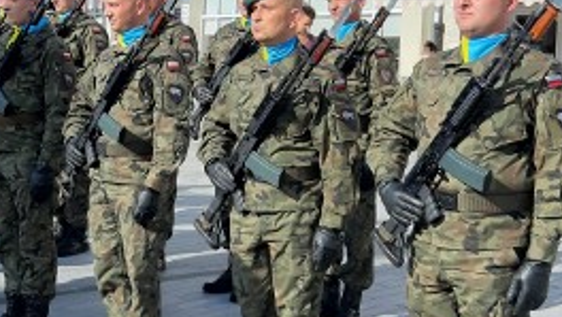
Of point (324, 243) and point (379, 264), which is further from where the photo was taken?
point (379, 264)

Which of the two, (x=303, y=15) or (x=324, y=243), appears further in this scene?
(x=303, y=15)

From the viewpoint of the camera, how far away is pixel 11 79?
545 cm

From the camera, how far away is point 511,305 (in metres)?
3.71

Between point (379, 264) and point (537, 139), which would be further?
point (379, 264)

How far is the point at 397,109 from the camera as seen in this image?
4.11 m

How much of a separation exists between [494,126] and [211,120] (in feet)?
4.37

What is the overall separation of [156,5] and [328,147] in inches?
70.7

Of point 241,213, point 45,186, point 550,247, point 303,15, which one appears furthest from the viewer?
point 303,15

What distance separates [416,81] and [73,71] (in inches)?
86.8

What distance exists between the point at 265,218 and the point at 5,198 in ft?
6.40

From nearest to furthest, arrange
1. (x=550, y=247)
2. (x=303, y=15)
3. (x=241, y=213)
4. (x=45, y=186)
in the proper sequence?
(x=550, y=247) < (x=241, y=213) < (x=45, y=186) < (x=303, y=15)

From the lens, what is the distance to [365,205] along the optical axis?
621 cm

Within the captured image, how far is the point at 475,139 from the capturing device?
382 cm

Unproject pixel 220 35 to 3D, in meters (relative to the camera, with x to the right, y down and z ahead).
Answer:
(-0.58, -1.18, 9.40)

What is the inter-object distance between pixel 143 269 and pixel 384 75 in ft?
9.19

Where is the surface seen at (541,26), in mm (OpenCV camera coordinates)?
(978, -505, 3893)

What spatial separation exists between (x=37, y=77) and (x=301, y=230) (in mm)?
2074

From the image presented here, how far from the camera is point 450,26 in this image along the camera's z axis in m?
17.9

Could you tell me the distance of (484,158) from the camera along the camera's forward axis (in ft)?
12.5

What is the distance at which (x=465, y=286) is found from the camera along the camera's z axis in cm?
378

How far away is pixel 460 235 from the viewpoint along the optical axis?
3.81 meters

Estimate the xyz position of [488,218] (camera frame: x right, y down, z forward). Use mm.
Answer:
(756, 217, 3802)
